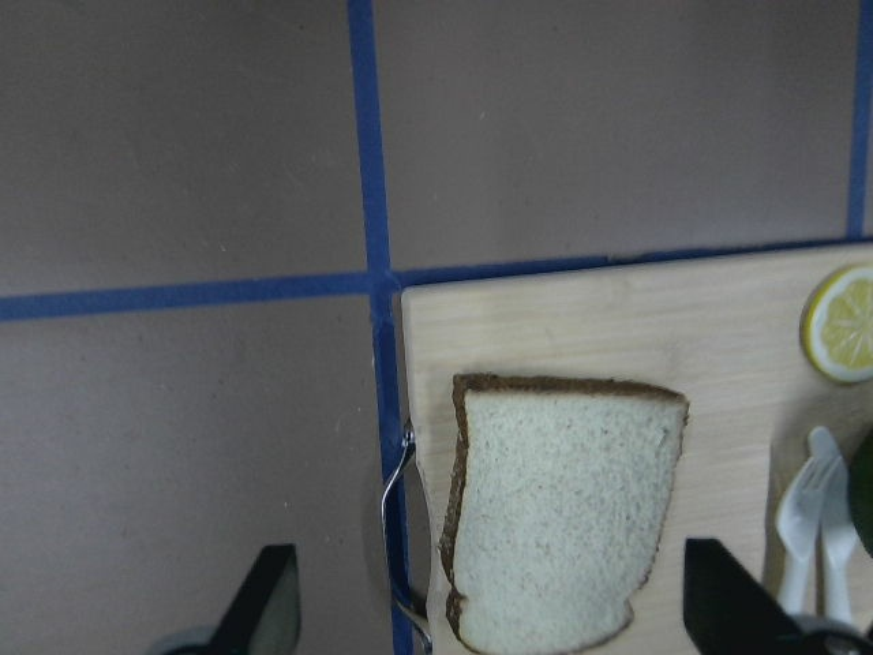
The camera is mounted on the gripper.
[request] Which direction and how far sideways to align the fingertips with the wooden cutting board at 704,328?
(A) right: 11.0 cm
(B) left: 11.0 cm
[reply] (A) right: 11.0 cm
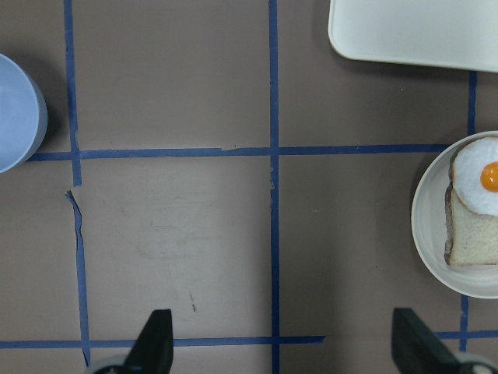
[request] Which direction and how far sideways to align the fingertips with the plate at 472,280?
(A) left: 26.3 cm
(B) right: 26.3 cm
[reply] (B) right: 26.3 cm
